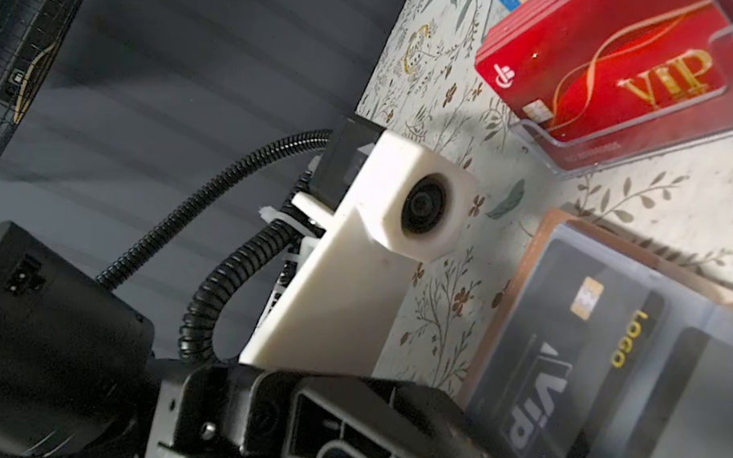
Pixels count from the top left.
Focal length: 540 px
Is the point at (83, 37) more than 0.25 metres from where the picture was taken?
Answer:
Yes.
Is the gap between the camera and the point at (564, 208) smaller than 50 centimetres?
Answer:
Yes.
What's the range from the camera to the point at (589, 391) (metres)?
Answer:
About 0.139 metres.
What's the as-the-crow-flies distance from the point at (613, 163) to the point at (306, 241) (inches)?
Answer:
About 4.5 inches.
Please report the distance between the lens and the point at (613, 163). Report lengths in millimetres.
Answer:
About 183 millimetres.
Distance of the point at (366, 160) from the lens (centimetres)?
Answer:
About 17.3 centimetres.
